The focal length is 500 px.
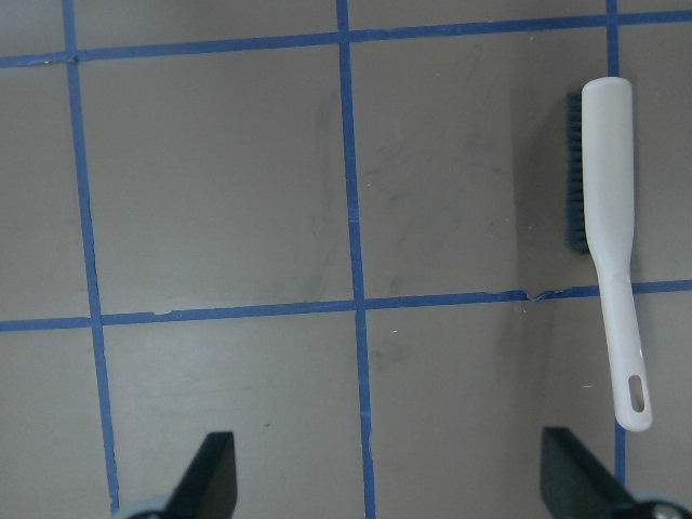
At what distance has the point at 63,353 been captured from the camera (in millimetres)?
469

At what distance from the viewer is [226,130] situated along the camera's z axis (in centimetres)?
44.9

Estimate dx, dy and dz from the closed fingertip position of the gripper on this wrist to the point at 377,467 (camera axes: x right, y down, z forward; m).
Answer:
(0.014, 0.142, 0.318)

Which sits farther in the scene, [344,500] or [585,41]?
[344,500]

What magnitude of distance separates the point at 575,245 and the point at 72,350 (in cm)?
47.7

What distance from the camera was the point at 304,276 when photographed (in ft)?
1.51

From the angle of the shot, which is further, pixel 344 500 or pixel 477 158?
pixel 344 500

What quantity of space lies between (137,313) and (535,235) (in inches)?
14.74

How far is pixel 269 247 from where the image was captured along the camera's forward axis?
45.9 centimetres

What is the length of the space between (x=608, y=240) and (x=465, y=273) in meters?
0.12

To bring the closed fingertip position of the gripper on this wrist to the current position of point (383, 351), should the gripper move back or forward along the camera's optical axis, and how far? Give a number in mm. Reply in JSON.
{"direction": "forward", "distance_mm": 307}

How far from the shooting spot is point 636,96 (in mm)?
444

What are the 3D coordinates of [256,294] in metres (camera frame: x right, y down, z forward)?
(-0.089, 0.036, 0.463)

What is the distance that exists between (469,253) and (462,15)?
21.0cm

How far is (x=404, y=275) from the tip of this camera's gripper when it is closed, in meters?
0.31

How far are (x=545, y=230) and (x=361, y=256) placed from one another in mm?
169

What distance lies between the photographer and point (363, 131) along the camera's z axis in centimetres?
44.9

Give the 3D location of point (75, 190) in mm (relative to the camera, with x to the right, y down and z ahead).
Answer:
(-253, -60, 455)

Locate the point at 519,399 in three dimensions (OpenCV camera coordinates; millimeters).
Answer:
(157, 135, 470)

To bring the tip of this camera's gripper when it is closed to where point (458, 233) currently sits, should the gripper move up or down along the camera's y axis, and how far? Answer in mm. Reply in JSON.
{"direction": "up", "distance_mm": 81}

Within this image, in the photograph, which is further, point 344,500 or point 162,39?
point 344,500

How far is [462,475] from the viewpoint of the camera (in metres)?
0.48

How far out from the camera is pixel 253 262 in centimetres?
46.0

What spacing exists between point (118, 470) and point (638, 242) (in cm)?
53.5

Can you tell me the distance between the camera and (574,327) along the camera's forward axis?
1.523 feet
